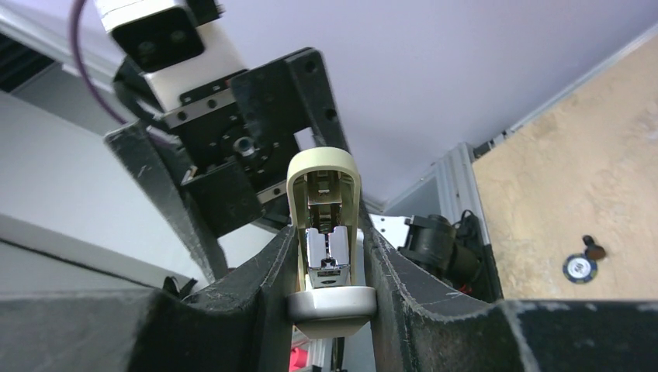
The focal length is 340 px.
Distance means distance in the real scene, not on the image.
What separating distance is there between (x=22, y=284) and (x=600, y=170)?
3035 millimetres

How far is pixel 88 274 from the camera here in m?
2.35

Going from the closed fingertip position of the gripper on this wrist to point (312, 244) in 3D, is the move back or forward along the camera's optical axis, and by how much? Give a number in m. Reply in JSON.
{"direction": "back", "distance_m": 0.019}

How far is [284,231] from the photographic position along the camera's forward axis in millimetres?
132

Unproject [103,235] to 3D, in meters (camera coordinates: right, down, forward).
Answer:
(-1.636, 0.321, 2.356)

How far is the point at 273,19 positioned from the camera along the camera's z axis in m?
0.58

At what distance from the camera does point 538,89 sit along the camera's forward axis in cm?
62.2

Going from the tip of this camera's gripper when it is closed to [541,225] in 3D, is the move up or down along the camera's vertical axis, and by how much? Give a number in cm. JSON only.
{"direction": "down", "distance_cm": 2.6}

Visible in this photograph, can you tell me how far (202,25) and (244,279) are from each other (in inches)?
6.86

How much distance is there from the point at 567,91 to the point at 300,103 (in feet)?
1.87

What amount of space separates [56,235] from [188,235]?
2.79m

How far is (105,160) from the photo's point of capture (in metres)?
2.62

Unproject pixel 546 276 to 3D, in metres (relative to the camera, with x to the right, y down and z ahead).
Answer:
(0.291, 0.118, 0.459)

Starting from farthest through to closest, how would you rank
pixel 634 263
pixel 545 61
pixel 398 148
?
1. pixel 398 148
2. pixel 545 61
3. pixel 634 263

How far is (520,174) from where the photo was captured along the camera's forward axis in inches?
22.58

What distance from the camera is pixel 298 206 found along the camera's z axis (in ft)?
0.46

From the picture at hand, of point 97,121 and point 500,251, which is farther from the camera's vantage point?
point 97,121

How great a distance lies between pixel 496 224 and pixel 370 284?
1.687 ft

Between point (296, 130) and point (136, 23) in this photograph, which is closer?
point (136, 23)

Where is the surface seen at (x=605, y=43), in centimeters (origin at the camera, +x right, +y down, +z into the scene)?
(44.6, -24.4, 54.9)

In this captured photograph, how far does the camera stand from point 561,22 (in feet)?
1.75

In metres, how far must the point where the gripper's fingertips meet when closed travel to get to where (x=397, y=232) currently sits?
0.38

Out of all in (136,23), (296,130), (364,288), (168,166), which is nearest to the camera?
(364,288)

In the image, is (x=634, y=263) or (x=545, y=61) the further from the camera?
(x=545, y=61)

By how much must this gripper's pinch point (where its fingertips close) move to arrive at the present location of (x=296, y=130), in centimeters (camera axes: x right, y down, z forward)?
(-2.5, -6.7, 8.3)

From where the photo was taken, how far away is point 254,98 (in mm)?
215

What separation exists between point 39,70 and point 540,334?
379.5cm
